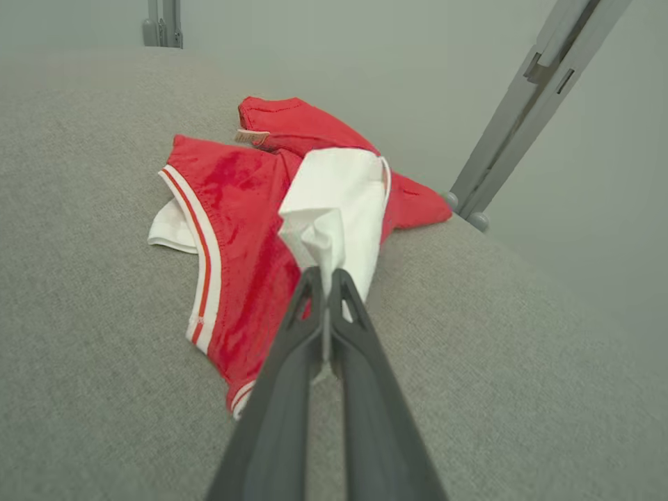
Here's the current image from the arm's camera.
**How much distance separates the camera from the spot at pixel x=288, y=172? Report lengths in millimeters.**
294 mm

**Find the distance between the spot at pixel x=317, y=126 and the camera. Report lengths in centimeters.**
36.9 cm

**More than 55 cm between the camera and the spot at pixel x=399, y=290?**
No

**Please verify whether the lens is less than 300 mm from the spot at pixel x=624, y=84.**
No

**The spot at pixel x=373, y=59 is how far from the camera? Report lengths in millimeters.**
667 mm

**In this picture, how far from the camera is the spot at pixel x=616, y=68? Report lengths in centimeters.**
46.7 cm

